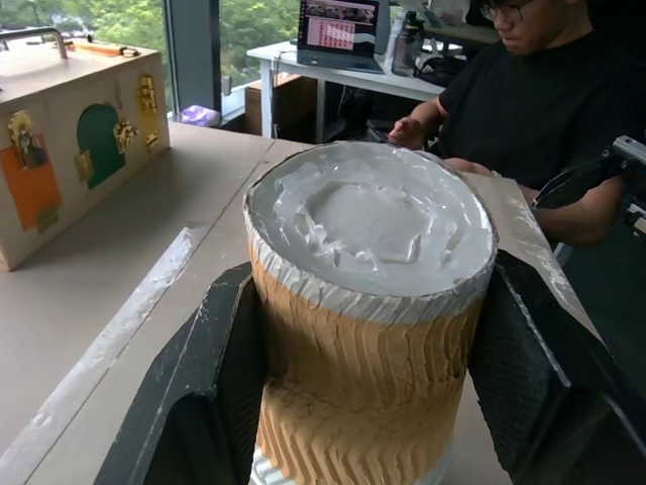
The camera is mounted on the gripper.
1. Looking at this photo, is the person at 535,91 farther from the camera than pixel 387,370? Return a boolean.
true
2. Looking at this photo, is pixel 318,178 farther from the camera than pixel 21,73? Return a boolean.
false
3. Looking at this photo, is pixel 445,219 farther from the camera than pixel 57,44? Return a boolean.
false
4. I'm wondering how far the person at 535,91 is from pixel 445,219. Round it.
0.92 metres
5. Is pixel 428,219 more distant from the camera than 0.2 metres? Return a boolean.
false
